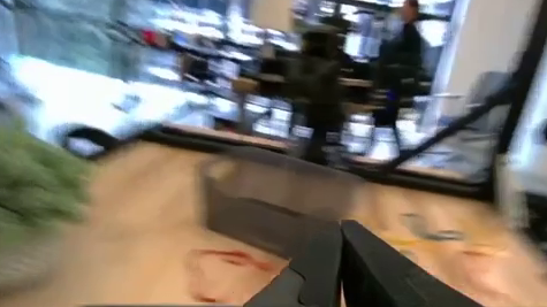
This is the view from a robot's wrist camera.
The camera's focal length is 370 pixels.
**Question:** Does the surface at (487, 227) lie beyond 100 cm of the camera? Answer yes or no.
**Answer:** no

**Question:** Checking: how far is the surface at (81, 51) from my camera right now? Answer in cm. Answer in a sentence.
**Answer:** From the viewpoint of this photo, the surface at (81, 51) is 407.9 cm away.

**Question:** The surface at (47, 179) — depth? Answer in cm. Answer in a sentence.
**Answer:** The distance from the camera to the surface at (47, 179) is 32.5 cm.

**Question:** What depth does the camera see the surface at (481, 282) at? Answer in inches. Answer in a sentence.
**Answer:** Measured from the camera, the surface at (481, 282) is 17.1 in away.

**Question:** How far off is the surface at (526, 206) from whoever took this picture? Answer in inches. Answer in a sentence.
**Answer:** The surface at (526, 206) sits 26.3 in from the camera.

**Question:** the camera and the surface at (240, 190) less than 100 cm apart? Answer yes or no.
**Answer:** yes

